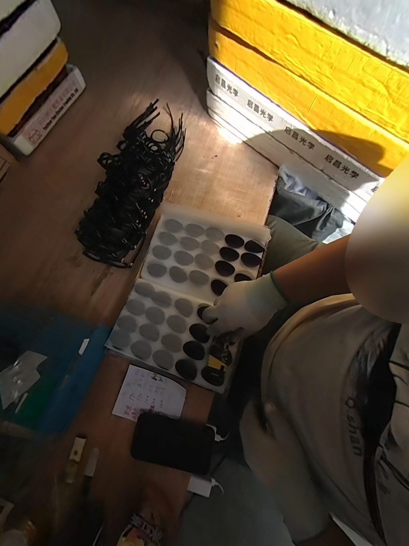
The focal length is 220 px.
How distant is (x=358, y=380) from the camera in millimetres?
271

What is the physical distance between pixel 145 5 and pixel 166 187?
85.7 cm

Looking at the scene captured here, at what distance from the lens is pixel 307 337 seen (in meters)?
0.359

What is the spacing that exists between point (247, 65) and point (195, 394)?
751 millimetres

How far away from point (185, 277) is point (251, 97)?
0.484 m

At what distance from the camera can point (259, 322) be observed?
1.235 feet

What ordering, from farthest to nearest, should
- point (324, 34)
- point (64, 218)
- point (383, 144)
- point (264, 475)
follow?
point (64, 218) > point (383, 144) > point (324, 34) > point (264, 475)

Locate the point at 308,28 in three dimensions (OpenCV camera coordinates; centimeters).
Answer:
(17.9, -42.1, 37.3)

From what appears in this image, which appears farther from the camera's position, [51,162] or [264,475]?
[51,162]

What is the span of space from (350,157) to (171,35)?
899 mm

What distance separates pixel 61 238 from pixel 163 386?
490mm

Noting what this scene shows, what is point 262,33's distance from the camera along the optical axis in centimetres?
42.3

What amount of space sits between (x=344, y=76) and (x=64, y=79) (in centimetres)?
84.7

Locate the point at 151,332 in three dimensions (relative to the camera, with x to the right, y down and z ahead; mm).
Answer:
(-119, 134, 488)

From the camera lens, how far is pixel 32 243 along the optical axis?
23.77 inches

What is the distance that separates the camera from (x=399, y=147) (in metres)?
0.399

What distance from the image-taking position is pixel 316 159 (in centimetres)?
54.3

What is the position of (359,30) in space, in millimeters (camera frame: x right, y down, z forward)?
(243, -378, 339)

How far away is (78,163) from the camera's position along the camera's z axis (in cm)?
69.5

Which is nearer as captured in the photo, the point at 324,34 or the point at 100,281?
the point at 324,34

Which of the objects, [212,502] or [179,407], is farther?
[212,502]

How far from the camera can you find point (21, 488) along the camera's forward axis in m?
0.429

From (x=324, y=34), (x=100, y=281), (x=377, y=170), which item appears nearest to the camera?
(x=324, y=34)
